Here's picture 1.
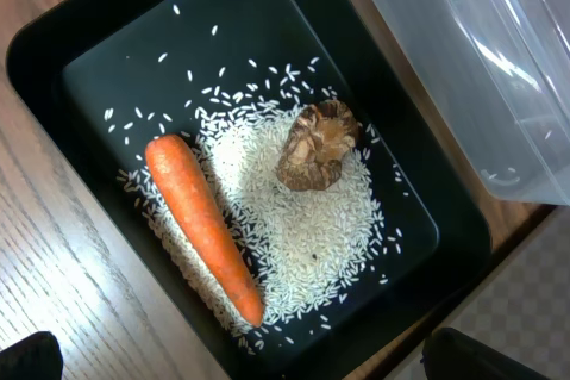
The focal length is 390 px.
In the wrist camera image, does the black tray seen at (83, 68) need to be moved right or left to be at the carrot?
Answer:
right
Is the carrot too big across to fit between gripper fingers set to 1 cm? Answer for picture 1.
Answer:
yes
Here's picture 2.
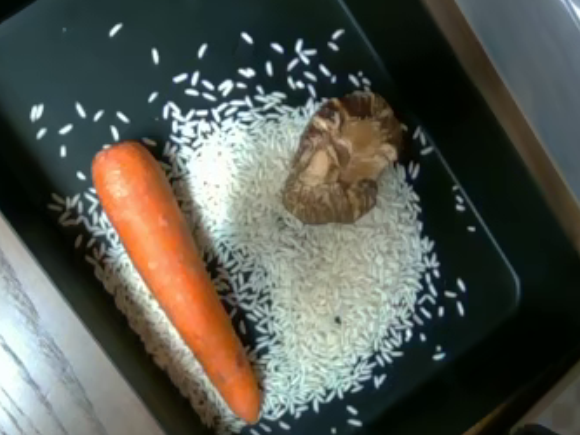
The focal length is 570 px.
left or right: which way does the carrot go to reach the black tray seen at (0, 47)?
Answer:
left
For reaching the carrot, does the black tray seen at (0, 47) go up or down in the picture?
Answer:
down
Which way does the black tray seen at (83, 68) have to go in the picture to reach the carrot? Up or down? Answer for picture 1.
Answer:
down
